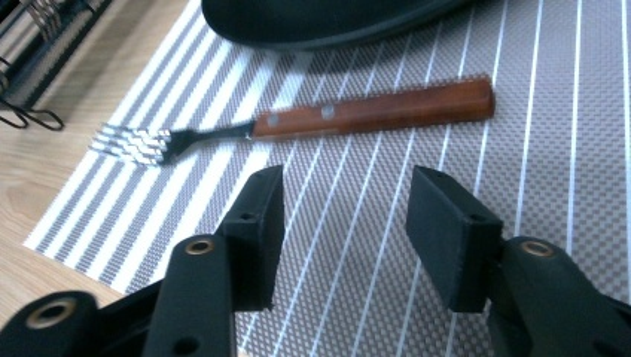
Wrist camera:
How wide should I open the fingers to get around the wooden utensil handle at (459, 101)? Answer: 1.3 centimetres.
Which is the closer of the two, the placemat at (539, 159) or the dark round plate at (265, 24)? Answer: The placemat.
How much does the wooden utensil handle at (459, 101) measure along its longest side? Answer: 9.9 centimetres.
